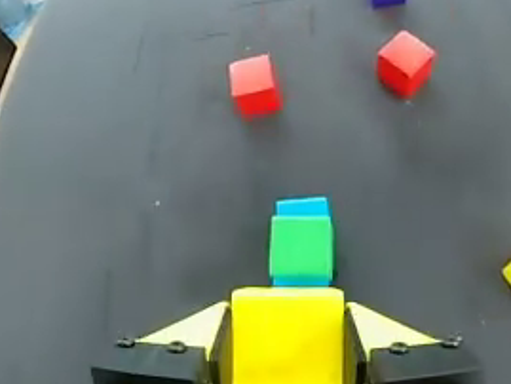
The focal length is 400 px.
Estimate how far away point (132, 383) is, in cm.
6.2
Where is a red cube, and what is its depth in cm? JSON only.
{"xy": [405, 61], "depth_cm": 26.3}
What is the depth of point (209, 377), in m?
0.07
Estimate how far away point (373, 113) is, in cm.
28.5
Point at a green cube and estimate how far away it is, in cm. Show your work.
Position in the image: (302, 242)
Edge pixels: (270, 250), (333, 250)
Size in pixels = 333 − 270 = 63 px
Physical size ≈ 3.1 cm
Distance from the camera = focal length × physical size ÷ size in pixels = 400 × 3.1 ÷ 63 = 19.7 cm
